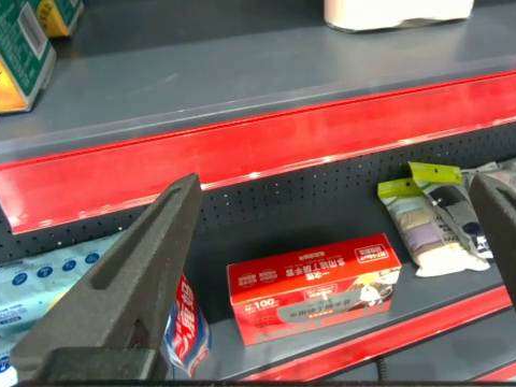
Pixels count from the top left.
[request] The red box — real length?
[reply] About 23.5 cm.
[request] what is distance between the grey shelf and the red box
[reply] I get 29.8 cm.
[request] So how far away from us is the grey shelf in this picture?
[reply] It's roughly 22.8 cm from the lens.
[request] What's the camera's distance to the red box?
[reply] The camera is 47.4 cm from the red box.
